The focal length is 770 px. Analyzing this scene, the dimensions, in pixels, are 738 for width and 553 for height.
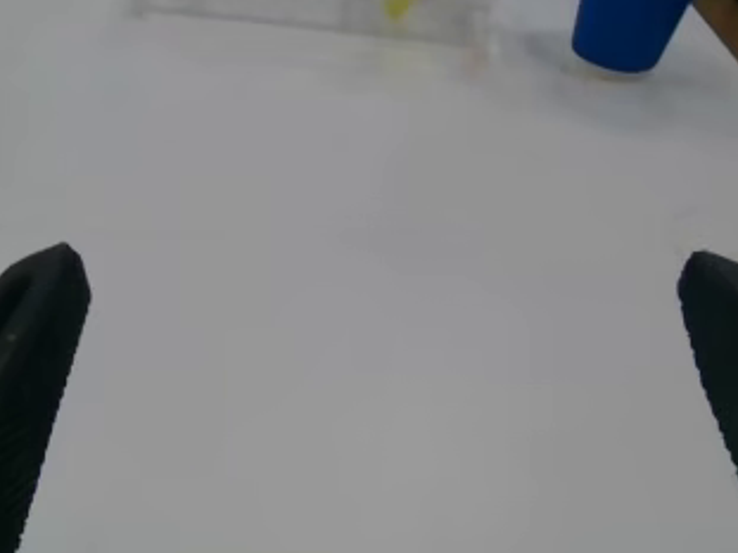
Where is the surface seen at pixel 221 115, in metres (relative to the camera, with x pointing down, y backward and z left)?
(-0.090, -0.428, 0.082)

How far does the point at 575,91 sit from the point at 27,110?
1.080ft

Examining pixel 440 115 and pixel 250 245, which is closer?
pixel 250 245

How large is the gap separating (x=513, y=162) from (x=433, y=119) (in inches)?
2.19

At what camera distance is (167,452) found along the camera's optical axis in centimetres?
26.0

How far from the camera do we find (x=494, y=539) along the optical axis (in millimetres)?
252

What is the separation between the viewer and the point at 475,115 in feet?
1.516

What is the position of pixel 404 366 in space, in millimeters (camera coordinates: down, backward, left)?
(36, -305, -14)

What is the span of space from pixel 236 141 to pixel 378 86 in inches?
4.22

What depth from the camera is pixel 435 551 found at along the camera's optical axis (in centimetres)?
24.6

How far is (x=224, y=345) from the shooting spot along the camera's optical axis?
0.301 metres

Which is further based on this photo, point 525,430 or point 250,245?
point 250,245

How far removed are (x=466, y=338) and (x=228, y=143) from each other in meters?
0.173

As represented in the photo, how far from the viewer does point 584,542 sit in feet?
0.841

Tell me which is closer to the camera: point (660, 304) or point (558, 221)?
point (660, 304)

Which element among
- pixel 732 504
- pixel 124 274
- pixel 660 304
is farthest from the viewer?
pixel 660 304

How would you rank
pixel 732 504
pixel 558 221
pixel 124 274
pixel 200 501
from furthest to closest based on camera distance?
pixel 558 221 → pixel 124 274 → pixel 732 504 → pixel 200 501

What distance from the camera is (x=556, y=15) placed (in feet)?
1.942

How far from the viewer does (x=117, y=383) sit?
27.9cm

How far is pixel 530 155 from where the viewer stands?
17.21 inches

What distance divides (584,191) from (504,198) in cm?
4.8

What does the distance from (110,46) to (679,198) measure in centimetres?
34.5

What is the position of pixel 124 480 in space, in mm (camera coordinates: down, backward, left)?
(68, -249, 81)
